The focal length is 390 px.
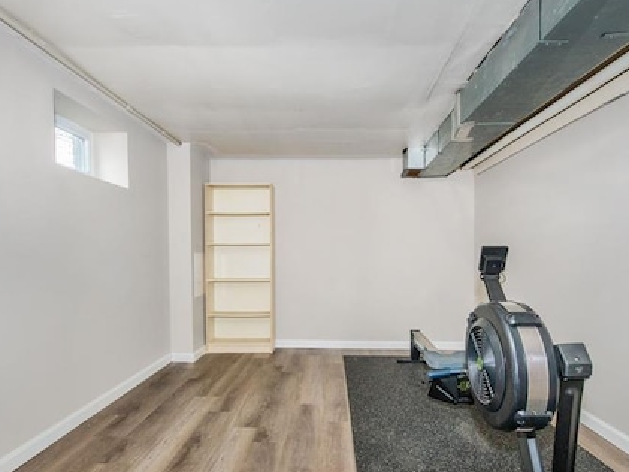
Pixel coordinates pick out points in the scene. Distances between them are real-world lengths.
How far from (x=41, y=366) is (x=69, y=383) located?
0.31 metres

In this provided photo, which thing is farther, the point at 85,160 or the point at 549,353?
the point at 85,160

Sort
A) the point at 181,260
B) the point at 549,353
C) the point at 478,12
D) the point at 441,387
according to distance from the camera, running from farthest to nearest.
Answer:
the point at 181,260 > the point at 441,387 > the point at 478,12 > the point at 549,353

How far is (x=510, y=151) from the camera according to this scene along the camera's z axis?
373cm

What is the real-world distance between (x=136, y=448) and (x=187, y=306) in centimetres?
193

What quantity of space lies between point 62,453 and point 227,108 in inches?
100

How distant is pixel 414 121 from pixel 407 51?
1193 millimetres

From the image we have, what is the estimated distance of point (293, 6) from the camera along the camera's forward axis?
6.05 feet

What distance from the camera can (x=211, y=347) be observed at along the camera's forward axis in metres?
4.45

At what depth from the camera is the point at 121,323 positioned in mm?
3156

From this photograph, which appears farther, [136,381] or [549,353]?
[136,381]

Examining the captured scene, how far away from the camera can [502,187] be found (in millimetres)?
3924

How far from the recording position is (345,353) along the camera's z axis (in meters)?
4.39

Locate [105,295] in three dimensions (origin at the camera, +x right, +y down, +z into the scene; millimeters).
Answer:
(-1553, 453, 2933)

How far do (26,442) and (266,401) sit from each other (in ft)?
4.86

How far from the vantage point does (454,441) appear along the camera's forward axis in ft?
7.54

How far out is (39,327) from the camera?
227cm

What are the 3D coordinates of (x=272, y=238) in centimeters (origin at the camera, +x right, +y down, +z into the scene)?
(-47, 4, 453)

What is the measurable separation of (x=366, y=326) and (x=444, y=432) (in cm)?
223

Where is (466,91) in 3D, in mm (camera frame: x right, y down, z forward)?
(1016, -943, 2595)

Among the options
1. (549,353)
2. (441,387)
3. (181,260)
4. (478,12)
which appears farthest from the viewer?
(181,260)

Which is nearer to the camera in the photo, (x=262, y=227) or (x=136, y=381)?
(x=136, y=381)

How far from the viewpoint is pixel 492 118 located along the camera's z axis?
2578mm
